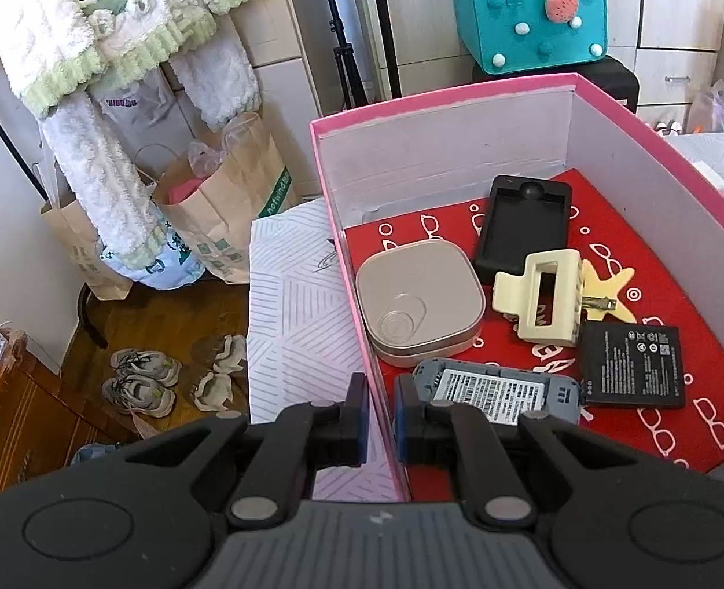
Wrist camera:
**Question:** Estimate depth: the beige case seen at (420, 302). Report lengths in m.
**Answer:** 0.256 m

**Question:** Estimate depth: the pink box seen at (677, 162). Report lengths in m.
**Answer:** 0.196 m

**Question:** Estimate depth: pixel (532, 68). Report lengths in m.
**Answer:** 0.741 m

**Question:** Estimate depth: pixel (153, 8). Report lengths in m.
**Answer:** 0.527 m

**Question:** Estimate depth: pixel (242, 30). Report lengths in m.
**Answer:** 0.891 m

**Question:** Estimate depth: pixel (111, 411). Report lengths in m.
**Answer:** 1.027 m

